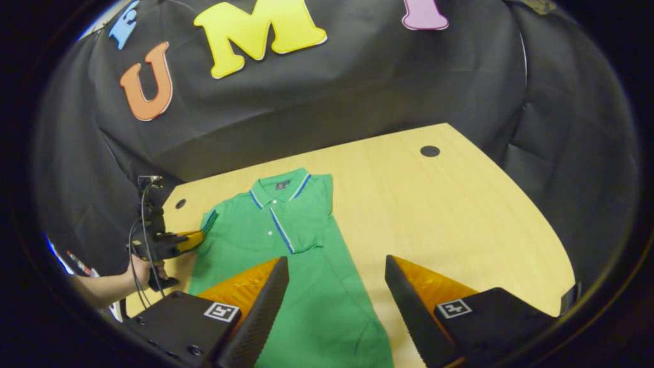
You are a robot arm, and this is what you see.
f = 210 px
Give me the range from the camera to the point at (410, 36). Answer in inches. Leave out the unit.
14.7

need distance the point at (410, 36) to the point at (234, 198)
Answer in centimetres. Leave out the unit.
72.9

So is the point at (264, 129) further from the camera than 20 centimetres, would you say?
Yes

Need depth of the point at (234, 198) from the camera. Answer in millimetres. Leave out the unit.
553

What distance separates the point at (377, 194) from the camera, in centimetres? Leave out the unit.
43.3

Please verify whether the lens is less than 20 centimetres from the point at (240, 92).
No

